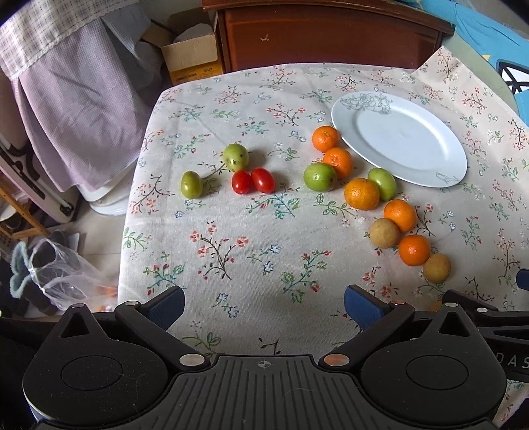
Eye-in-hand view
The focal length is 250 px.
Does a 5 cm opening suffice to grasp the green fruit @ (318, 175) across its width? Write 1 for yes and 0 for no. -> 1
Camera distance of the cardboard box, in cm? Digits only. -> 44.5
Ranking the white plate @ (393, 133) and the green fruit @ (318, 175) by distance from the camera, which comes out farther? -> white plate
